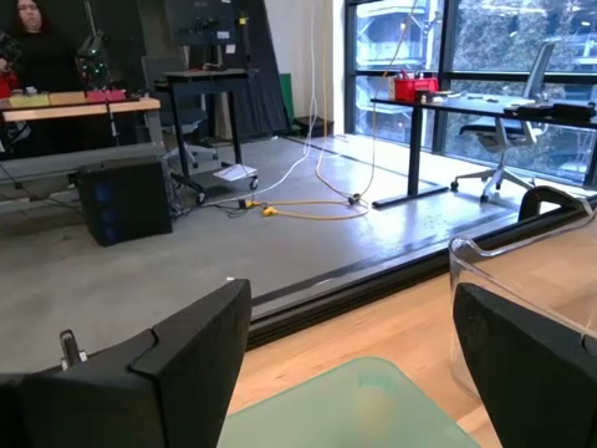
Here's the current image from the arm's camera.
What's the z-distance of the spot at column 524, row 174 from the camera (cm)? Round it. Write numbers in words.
Three hundred thirty-four centimetres.

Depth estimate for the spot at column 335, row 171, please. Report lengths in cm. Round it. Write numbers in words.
Three hundred ninety-six centimetres.

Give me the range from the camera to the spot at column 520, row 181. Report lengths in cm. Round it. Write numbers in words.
Three hundred six centimetres.

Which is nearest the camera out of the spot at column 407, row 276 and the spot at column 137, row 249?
The spot at column 407, row 276.

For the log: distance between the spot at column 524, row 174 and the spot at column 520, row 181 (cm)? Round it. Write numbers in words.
Thirty-five centimetres.

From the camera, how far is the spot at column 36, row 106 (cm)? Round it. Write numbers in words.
Two hundred twenty-nine centimetres.

